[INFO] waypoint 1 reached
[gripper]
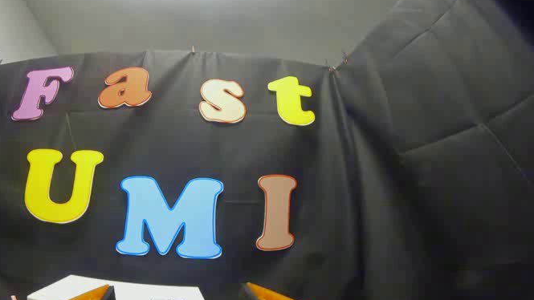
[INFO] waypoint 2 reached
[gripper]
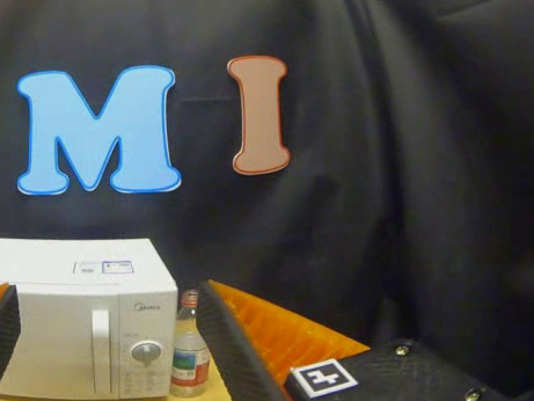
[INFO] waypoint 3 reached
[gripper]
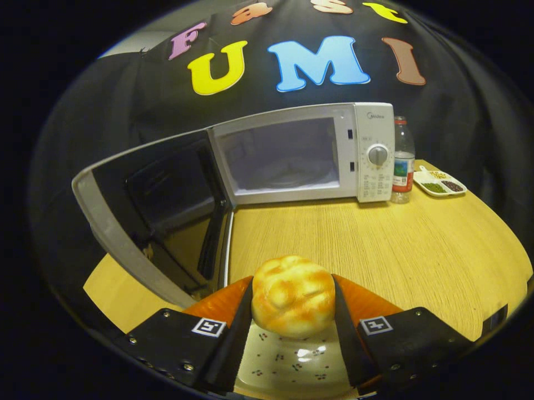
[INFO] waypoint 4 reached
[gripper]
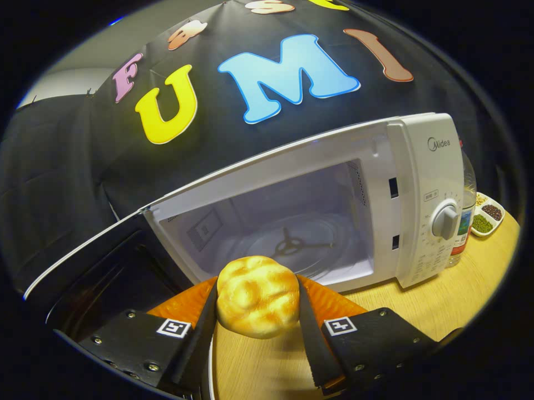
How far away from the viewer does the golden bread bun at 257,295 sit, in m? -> 0.101 meters
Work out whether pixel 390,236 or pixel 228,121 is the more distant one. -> Pixel 228,121
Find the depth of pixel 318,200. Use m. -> 0.416 meters
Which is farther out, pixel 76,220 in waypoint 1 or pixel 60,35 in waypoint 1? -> Pixel 60,35 in waypoint 1
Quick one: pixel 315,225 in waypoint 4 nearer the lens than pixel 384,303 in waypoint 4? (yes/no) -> No
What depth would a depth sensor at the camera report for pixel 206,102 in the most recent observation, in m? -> 0.468 meters
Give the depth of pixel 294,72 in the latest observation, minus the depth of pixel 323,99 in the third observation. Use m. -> -0.167 meters
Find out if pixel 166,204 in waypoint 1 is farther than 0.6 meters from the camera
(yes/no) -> Yes
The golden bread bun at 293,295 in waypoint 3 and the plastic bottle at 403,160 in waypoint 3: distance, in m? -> 0.358 meters
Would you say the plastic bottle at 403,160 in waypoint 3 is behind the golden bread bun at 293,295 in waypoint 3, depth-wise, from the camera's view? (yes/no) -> Yes
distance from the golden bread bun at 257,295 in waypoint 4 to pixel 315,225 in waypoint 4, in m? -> 0.282 meters
